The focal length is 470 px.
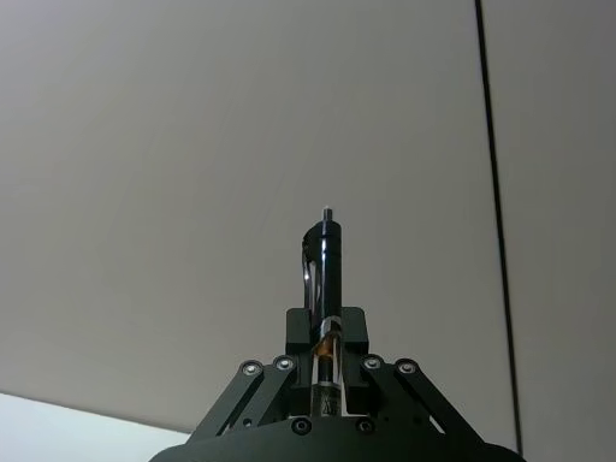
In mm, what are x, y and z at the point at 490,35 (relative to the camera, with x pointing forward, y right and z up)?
(295, 114, 123)

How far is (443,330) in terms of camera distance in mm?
363

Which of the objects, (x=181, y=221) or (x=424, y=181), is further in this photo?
(x=181, y=221)

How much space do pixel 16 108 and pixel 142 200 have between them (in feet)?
0.645

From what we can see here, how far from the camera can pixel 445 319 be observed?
1.182ft

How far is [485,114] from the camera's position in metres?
0.310

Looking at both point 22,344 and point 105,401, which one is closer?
point 105,401

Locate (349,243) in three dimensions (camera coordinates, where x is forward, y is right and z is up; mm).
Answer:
(377, 33, -10)

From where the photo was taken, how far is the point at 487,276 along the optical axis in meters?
0.338

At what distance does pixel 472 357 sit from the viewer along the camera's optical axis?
14.16 inches

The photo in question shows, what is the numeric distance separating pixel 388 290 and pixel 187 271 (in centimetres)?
20.0

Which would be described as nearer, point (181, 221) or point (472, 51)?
point (472, 51)

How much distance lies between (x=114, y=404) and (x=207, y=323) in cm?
20.8

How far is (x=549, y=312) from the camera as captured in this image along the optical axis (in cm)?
32.7

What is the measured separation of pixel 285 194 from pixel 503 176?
166 mm

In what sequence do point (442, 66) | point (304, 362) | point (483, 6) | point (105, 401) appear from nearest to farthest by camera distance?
1. point (304, 362)
2. point (483, 6)
3. point (442, 66)
4. point (105, 401)

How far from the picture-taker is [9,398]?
0.650 meters

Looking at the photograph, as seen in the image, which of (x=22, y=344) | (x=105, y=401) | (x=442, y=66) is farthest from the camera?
(x=22, y=344)

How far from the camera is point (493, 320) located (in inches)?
13.58

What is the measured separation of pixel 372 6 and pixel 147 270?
0.329 meters

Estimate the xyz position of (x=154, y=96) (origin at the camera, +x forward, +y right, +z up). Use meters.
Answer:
(0.421, -0.139, 0.122)

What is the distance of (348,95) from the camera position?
1.134ft

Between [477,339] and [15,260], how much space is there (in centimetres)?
54.4
